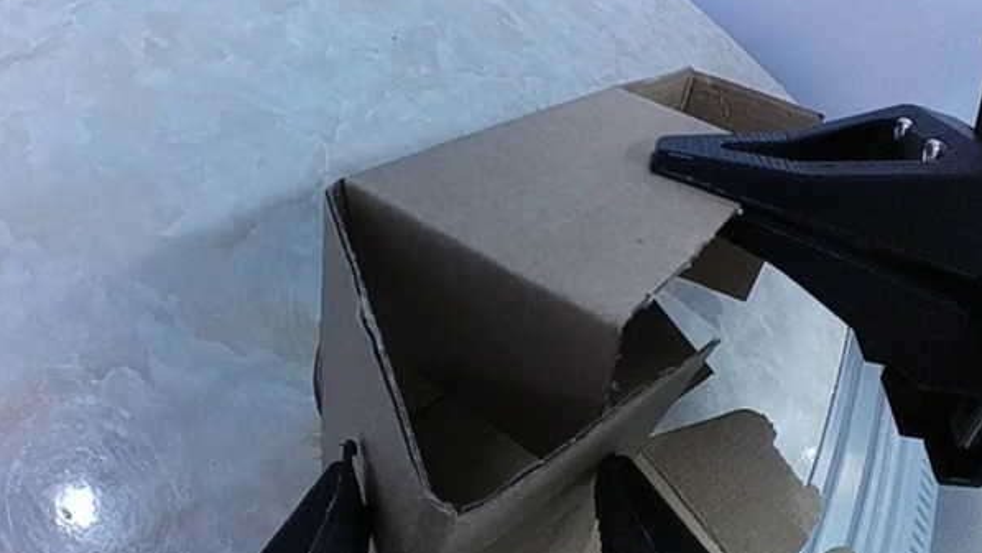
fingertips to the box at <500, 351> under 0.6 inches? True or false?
false
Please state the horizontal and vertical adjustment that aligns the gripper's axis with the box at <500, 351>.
0.1 inches right / 1.0 inches up
